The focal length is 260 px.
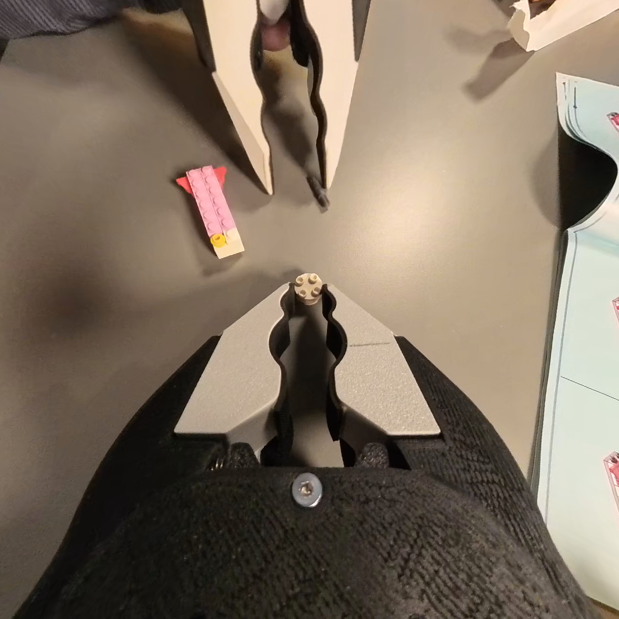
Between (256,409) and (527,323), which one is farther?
(527,323)

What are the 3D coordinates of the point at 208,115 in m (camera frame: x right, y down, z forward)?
(-0.075, -0.145, 0.194)

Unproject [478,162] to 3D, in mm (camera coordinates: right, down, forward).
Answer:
(126, -109, 194)

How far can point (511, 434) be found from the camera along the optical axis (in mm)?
137

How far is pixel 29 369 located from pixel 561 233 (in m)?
0.331

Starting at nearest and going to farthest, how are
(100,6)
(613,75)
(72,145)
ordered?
(72,145), (100,6), (613,75)

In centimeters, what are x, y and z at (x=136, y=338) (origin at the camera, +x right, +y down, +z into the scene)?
(-9.5, 1.6, 14.2)

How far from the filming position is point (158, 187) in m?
0.173

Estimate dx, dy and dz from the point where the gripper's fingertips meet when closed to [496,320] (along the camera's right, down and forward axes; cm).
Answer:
(11.3, 2.0, 0.3)

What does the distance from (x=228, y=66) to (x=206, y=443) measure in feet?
0.565

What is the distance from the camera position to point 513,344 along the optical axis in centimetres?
15.2

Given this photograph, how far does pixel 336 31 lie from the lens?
0.439 feet

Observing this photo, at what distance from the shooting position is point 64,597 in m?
0.040

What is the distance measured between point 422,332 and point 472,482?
0.104m

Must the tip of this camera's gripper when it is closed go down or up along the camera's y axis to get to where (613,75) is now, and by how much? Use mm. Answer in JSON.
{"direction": "up", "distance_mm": 196}

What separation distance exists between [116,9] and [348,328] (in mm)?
320

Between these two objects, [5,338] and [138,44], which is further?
[138,44]

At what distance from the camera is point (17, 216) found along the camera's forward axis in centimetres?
16.0

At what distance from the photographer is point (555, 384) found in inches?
5.72

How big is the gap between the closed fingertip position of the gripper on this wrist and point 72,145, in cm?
19.3

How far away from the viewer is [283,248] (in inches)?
6.45

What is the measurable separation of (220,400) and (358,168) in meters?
0.180

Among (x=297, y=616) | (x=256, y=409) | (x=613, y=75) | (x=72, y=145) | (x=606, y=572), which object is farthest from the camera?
(x=613, y=75)

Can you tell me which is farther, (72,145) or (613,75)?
(613,75)

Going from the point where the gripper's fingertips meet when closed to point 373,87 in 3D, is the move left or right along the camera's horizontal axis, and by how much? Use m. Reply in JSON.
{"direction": "right", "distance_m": 0.053}

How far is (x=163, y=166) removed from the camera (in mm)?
178

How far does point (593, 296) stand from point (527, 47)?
0.229 meters
